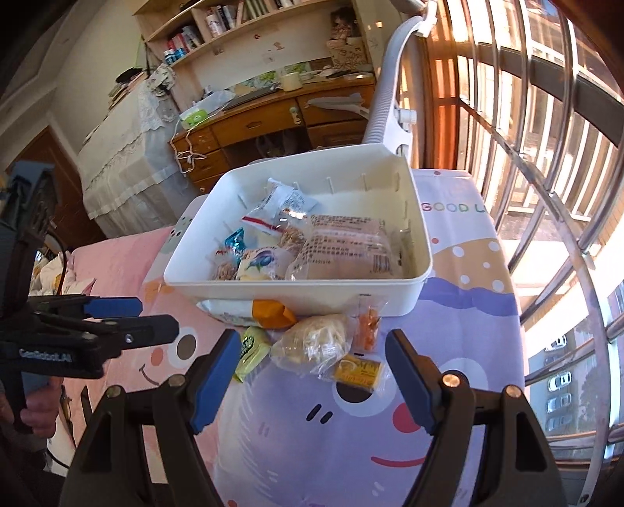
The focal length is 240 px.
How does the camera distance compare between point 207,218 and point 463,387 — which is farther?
point 207,218

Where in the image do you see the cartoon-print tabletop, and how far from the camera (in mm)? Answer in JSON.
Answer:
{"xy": [460, 312], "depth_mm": 231}

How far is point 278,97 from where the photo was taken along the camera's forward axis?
84.9 cm

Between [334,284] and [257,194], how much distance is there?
306 millimetres

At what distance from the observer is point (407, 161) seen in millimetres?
273

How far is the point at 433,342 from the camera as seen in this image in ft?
0.731

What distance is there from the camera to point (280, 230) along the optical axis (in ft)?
1.108

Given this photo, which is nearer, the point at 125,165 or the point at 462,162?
the point at 462,162

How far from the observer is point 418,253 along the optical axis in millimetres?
225

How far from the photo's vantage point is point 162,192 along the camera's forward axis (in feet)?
4.209

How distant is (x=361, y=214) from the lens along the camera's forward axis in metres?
0.360

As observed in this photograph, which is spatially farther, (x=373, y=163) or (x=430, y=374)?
(x=373, y=163)

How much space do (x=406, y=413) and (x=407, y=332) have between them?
8.8 centimetres

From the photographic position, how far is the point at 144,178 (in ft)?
3.993

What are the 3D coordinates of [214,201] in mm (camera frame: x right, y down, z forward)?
(-167, -114, 370)

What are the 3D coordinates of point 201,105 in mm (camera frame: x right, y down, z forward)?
(-670, -987, 1073)

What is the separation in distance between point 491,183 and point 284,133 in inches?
49.77

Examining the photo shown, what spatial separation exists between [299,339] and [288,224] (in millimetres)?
177
